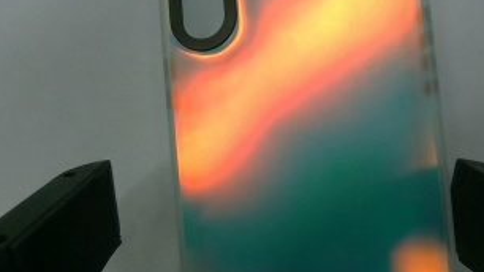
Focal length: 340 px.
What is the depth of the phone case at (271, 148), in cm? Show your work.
True size ≈ 8.3 cm
Endpoints: (171, 155), (440, 138)
Size in the image = √((440 - 171)² + (155 - 138)²) = 270 px
Distance from the camera = focal length × true size / size in the image = 340 × 8.3 / 270 = 10.5 cm
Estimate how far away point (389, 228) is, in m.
0.103
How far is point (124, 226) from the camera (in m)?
0.113
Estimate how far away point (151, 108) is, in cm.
11.3
